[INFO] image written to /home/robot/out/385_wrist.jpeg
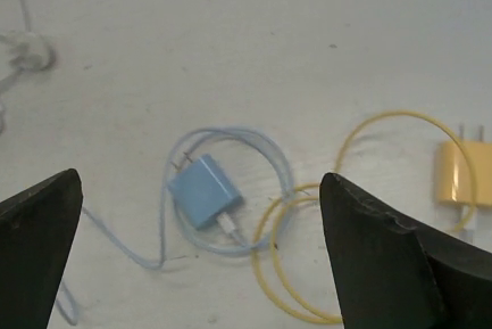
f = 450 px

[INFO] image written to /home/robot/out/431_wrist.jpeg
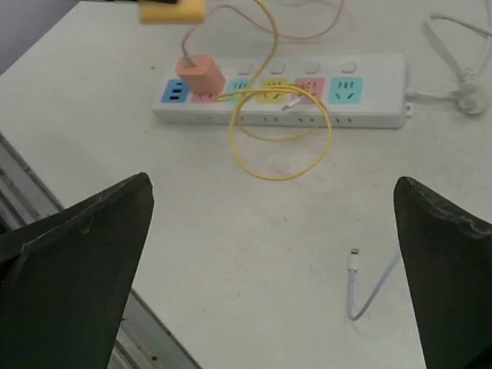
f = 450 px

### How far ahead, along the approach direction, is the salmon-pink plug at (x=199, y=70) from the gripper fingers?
288 millimetres ahead.

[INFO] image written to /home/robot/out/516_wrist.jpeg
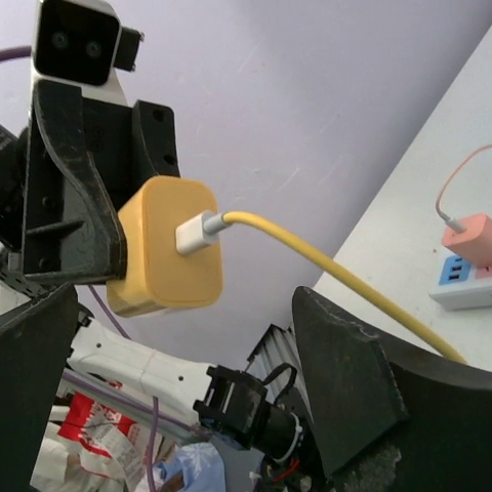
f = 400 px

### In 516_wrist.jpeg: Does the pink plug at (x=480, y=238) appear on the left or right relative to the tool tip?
I'd say right.

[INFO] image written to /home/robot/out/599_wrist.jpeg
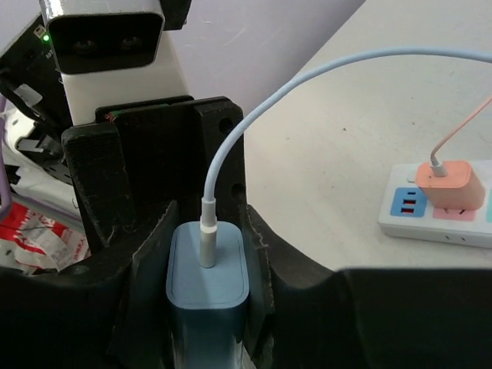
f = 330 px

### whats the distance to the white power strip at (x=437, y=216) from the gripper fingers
About 266 millimetres from the white power strip at (x=437, y=216).

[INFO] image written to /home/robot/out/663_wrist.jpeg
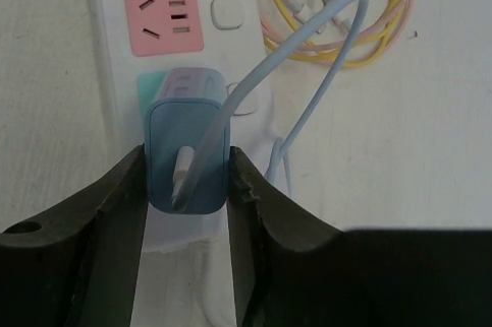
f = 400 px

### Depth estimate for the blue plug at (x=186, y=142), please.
Estimated at 134 millimetres.

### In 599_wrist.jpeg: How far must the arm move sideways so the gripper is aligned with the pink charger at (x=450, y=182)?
199 millimetres right.

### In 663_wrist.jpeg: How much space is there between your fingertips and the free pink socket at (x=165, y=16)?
I estimate 66 millimetres.

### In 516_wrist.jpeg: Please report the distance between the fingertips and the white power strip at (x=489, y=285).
The gap is 331 millimetres.

